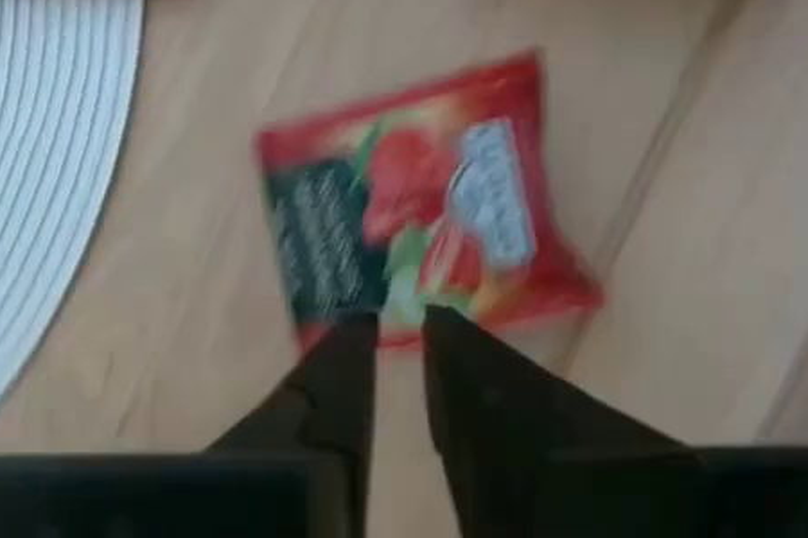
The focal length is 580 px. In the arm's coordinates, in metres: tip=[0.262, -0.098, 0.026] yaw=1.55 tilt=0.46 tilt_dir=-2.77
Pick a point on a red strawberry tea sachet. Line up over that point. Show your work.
Red strawberry tea sachet: pixel (408, 194)
Where the gripper would land: (405, 309)
Gap right in the image ≈ 0.000 m
Gap up in the image ≈ 0.028 m
Image right, in the arm's axes = (cos(yaw), sin(yaw)) = (cos(1.55), sin(1.55)) = (0.021, 1.000)
Image up, in the arm's axes = (-sin(yaw), cos(yaw)) = (-1.000, 0.021)
Move = gap right × image right + gap up × image up = 0.000 × (0.021, 1.000) + 0.028 × (-1.000, 0.021) = (-0.028, 0.001) m
Goal = tip + move = (0.262, -0.098) + (-0.028, 0.001) = (0.234, -0.097) m
Length of the move = √((-0.028)² + 0.001²) = 0.028 m
Lined up already (within 0.02 m)? 0.028 ≥ 0.02, so no
